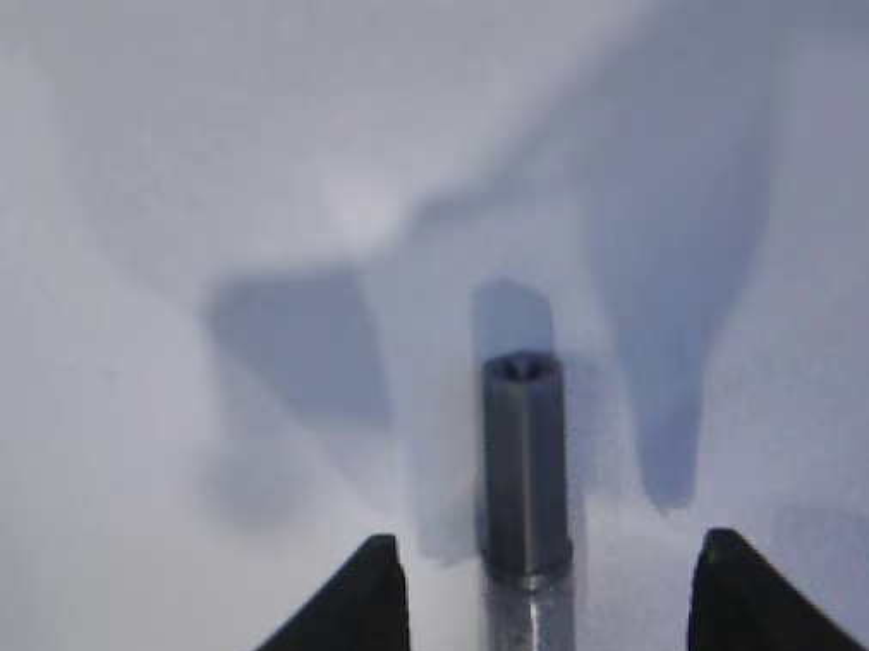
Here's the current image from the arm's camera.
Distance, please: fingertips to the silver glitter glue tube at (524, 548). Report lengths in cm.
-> 0.3 centimetres
